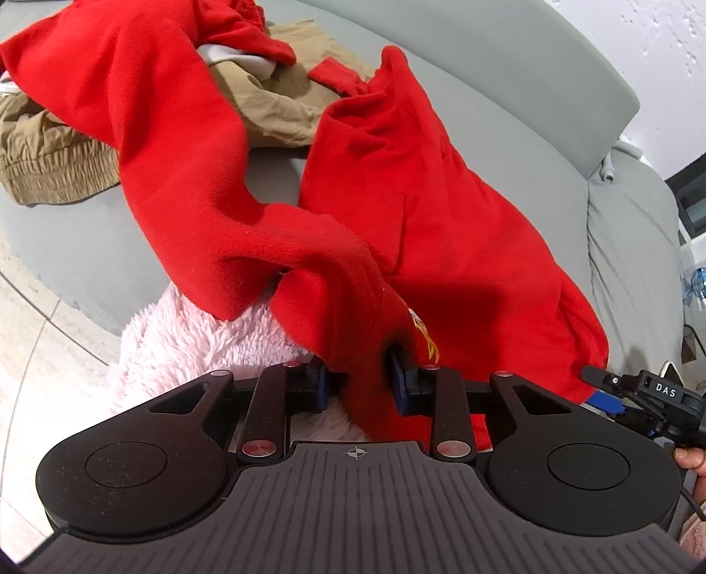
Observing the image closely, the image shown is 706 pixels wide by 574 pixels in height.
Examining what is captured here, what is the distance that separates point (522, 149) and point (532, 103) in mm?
157

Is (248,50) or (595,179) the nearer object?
(248,50)

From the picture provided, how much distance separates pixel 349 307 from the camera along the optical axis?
116mm

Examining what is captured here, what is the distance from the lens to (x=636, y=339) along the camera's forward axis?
15.93 inches

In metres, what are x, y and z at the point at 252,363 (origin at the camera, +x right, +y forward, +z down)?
(-0.042, 0.122, 0.031)

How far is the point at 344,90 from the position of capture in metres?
0.34

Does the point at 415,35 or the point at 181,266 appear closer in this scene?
the point at 181,266

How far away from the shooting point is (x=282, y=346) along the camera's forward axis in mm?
127

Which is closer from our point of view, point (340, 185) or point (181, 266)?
point (181, 266)

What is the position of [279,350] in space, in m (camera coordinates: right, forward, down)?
(-0.032, 0.126, 0.027)

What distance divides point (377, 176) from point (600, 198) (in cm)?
55.8

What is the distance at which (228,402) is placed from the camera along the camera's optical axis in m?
0.09

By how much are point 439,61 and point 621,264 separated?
52.4cm

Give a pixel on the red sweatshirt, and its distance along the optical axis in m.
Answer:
[423, 212], 0.292 m

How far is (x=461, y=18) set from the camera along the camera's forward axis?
468 mm

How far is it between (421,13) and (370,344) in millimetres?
663

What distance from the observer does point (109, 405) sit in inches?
4.13

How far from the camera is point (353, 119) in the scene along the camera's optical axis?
12.00 inches
